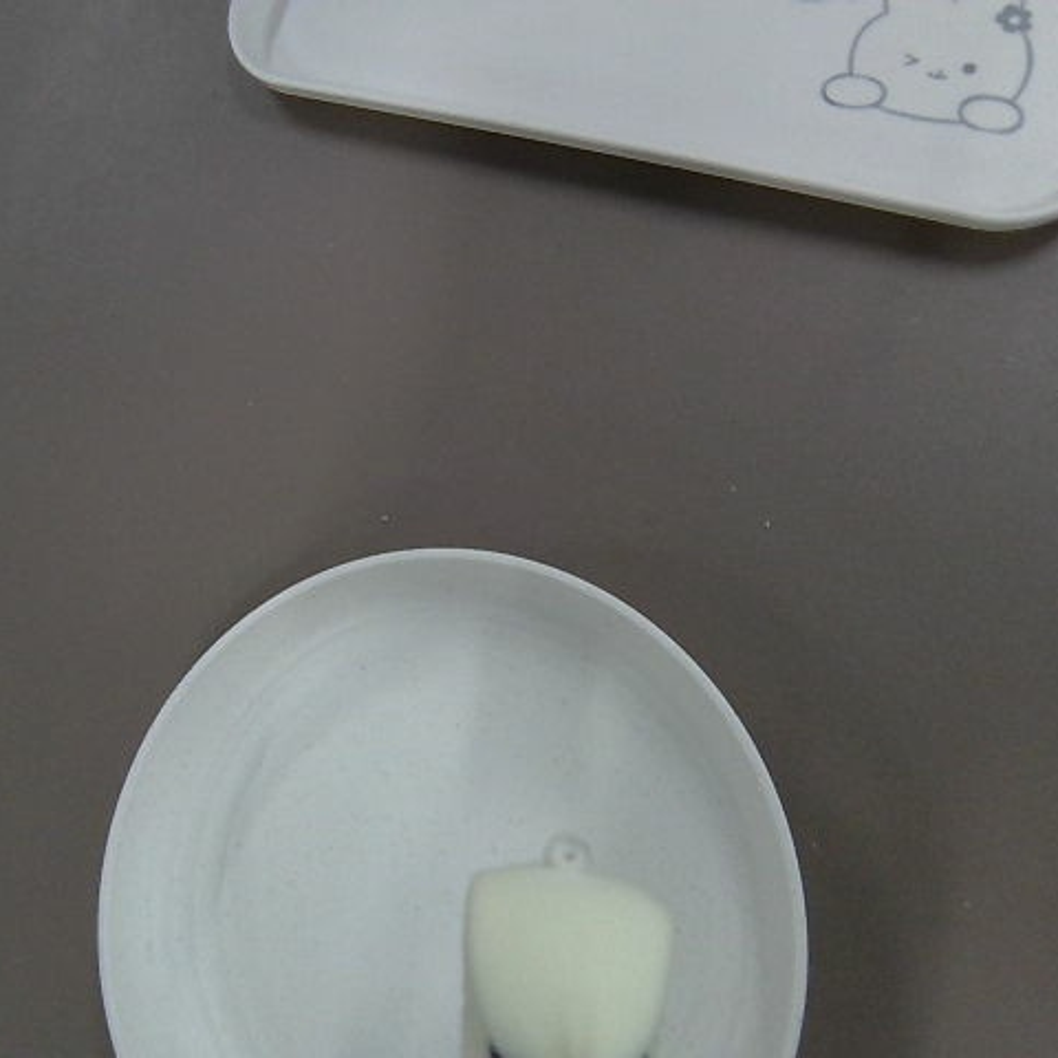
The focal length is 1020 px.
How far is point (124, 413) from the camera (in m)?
0.373
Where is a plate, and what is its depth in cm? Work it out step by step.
Position in the image: (422, 715)
Edges: (120, 804), (779, 804)
Apparent size = 779 − 120 = 659 px
Real size ≈ 19.2 cm
Depth = focal length × real size / apparent size = 1020 × 19.2 / 659 = 29.7 cm
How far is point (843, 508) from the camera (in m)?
0.298
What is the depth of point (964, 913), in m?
0.267
